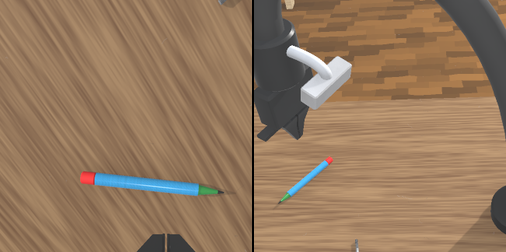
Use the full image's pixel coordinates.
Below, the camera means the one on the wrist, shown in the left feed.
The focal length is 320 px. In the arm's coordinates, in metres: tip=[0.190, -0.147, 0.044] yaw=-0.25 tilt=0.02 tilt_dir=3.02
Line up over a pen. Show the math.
Pen: at (145, 184)
Spot straight below the gripper: (169, 150)
Error right in the picture ≈ -0.018 m
Error up in the picture ≈ -0.025 m
Picture right, in the arm's axes = (cos(yaw), sin(yaw)) = (cos(-0.25), sin(-0.25)) = (0.969, -0.247)
Picture up, in the arm's axes = (-sin(yaw), cos(yaw)) = (0.247, 0.969)
Move = error right * picture right + error up * picture up = -0.018 * (0.969, -0.247) + (-0.025) * (0.247, 0.969) = (-0.024, -0.020) m
Target = tip + move = (0.190, -0.147) + (-0.024, -0.020) = (0.166, -0.167) m
Length of the move = sqrt((-0.024)^2 + (-0.020)^2) = 0.031 m
Already lined up (within 0.02 m)? 0.031 >= 0.02, so no
